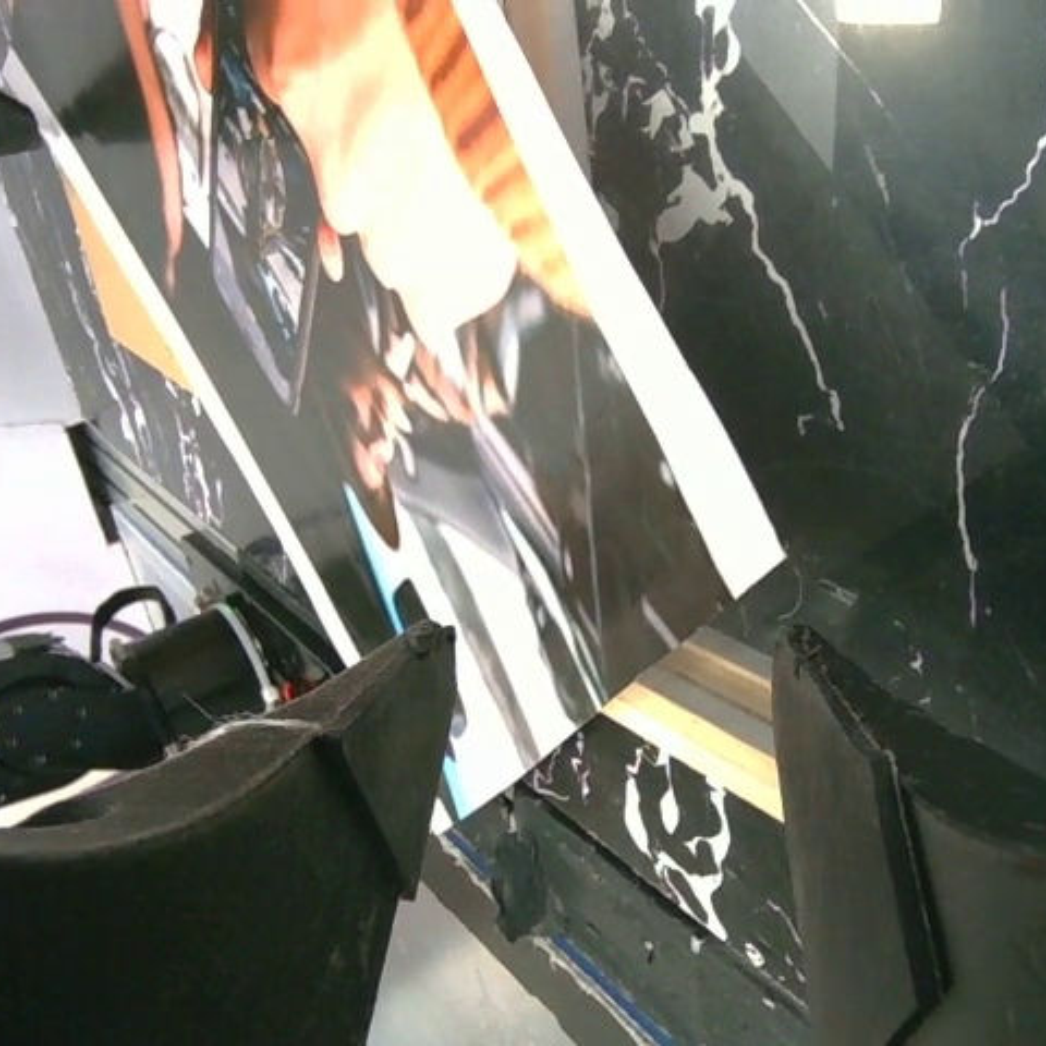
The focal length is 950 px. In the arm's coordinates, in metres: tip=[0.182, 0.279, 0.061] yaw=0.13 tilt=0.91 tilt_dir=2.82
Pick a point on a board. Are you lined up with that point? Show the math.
Board: pixel (386, 303)
Where the gripper would land if lowered vertically: (801, 543)
Offset right in the image ≈ -0.131 m
Offset up in the image ≈ 0.019 m
Image right, in the arm's axes = (cos(yaw), sin(yaw)) = (cos(0.13), sin(0.13)) = (0.992, 0.130)
Image up, in the arm's axes = (-sin(yaw), cos(yaw)) = (-0.130, 0.992)
Move = offset right × image right + offset up × image up = -0.131 × (0.992, 0.130) + 0.019 × (-0.130, 0.992) = (-0.132, 0.002) m
Goal = tip + move = (0.182, 0.279) + (-0.132, 0.002) = (0.050, 0.281) m
Length of the move = √((-0.132)² + 0.002²) = 0.132 m
Lined up (within 0.02 m)? 0.132 ≥ 0.02, so no
